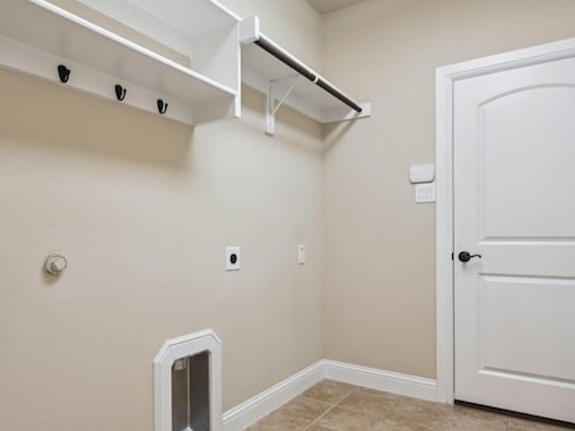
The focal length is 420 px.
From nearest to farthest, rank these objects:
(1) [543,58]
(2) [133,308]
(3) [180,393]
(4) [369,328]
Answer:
(2) [133,308]
(3) [180,393]
(1) [543,58]
(4) [369,328]

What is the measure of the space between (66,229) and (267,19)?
1.74 m

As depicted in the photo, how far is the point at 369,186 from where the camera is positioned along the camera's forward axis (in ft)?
9.54

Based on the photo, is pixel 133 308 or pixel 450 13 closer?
pixel 133 308

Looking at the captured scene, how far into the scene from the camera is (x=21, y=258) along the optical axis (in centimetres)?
123

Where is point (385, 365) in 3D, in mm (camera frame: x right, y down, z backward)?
(645, 998, -2793)

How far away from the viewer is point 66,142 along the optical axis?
137cm

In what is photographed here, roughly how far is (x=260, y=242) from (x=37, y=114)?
1.34 m

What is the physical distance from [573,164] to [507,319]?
910mm

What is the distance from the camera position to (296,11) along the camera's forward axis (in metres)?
2.79

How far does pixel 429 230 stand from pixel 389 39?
4.24ft

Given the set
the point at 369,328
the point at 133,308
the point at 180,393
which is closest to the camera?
the point at 133,308

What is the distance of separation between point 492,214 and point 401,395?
4.13 feet

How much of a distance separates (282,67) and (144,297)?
1.34 meters

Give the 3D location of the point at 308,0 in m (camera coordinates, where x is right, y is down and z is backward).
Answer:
(0.14, -1.46, -2.93)

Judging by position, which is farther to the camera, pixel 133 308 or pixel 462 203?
pixel 462 203

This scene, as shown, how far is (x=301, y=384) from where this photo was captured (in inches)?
106

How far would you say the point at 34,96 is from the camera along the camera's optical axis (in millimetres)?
1278

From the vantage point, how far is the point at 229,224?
2125mm

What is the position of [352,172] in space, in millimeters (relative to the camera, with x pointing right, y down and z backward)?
(444, -300, -2975)

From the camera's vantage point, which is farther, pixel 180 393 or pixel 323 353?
pixel 323 353

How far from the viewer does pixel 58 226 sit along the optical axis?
1.34 metres

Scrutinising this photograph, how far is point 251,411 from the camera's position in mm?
2209
